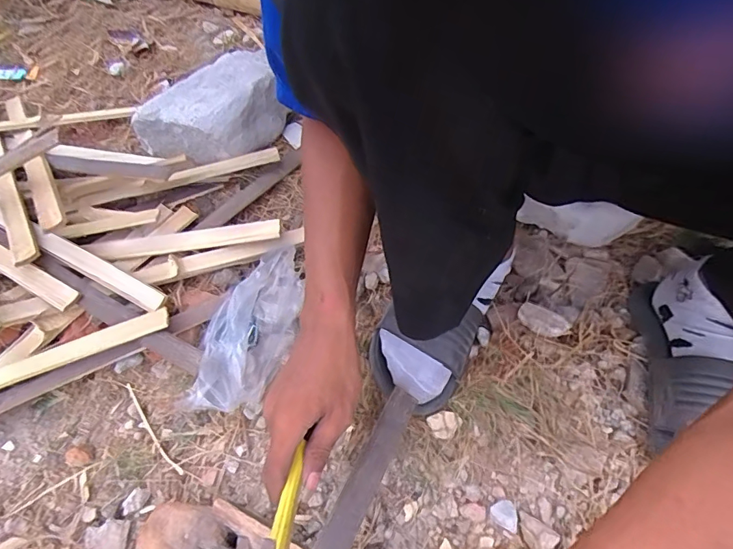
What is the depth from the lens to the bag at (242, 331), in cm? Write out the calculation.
Opposite edges: (288, 246), (216, 410)
True span across the line of sight: about 19.9 cm
Apparent span = sqrt((288 - 216)^2 + (410 - 246)^2) = 179 px
Focal length: about 470 px
Distance = focal length * true span / apparent span = 470 * 19.9 / 179 = 52.3 cm
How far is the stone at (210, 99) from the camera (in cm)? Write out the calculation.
Opposite edges: (135, 136), (273, 76)
True span across the line of sight: about 22.7 cm
Apparent span = sqrt((273 - 135)^2 + (136 - 76)^2) = 150 px
Distance = focal length * true span / apparent span = 470 * 22.7 / 150 = 71.1 cm
